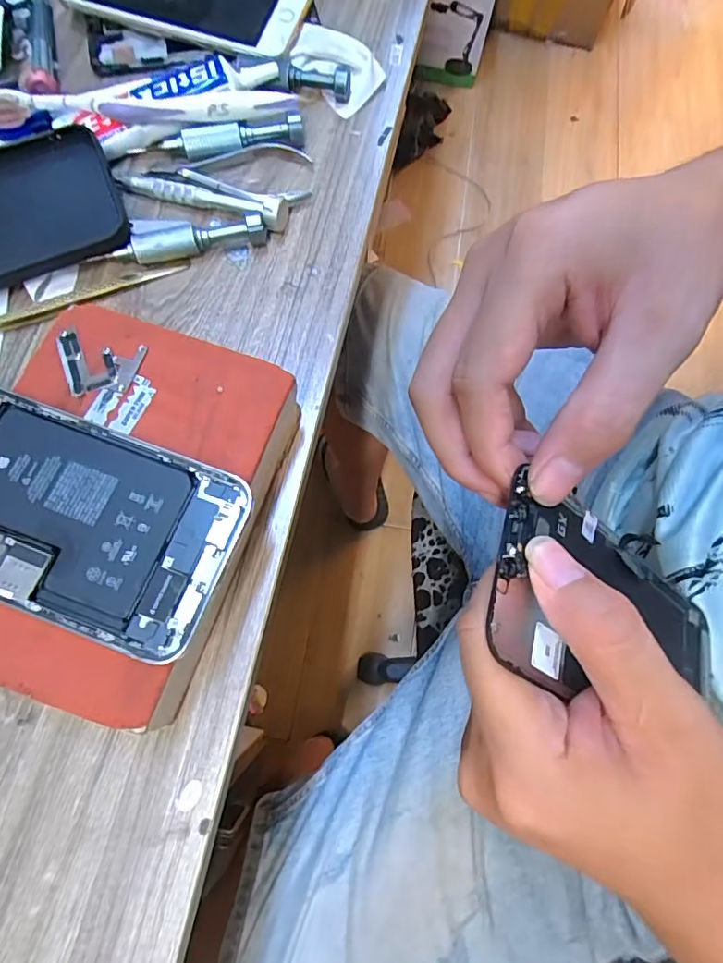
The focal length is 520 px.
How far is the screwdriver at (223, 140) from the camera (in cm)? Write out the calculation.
Edges: (159, 147), (304, 130)
Real size across the line of sight ≈ 8.9 cm
Size in pixels = √((304 - 159)² + (147 - 130)²) = 146 px
Depth = focal length × real size / size in pixels = 520 × 8.9 / 146 = 31.7 cm
